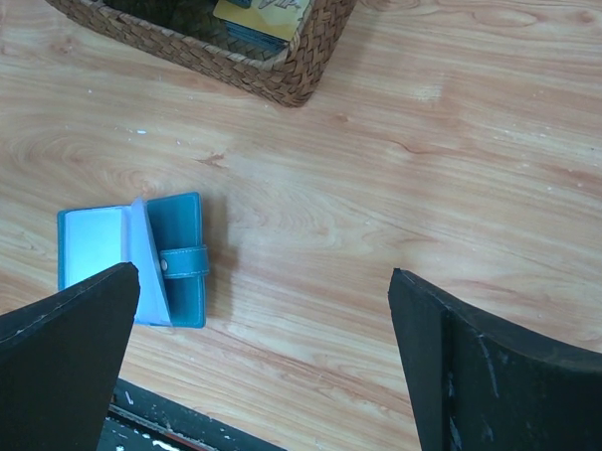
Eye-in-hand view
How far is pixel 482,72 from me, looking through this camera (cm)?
Looks like 32.2 cm.

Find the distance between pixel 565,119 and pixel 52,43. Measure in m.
Straight line: 0.448 m.

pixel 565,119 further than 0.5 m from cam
no

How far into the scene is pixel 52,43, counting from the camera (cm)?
Around 39.7 cm.

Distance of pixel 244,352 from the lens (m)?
0.341 m or so.

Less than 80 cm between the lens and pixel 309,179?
yes

